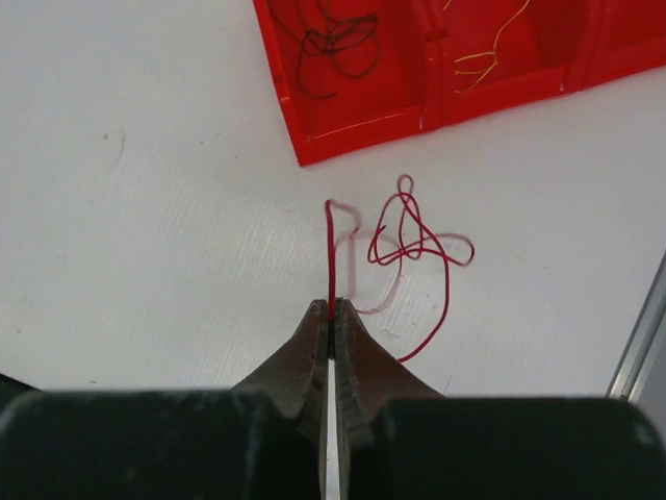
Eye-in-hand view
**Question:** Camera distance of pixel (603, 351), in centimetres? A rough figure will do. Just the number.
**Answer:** 40

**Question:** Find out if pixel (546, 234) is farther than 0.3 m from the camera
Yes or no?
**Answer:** yes

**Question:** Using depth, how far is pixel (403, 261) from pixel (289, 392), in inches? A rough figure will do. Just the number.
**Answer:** 13

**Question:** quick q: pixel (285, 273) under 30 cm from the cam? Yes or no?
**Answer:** no

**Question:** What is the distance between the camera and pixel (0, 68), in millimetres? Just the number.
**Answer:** 403

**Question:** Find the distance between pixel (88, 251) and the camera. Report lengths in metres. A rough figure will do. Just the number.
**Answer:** 0.40

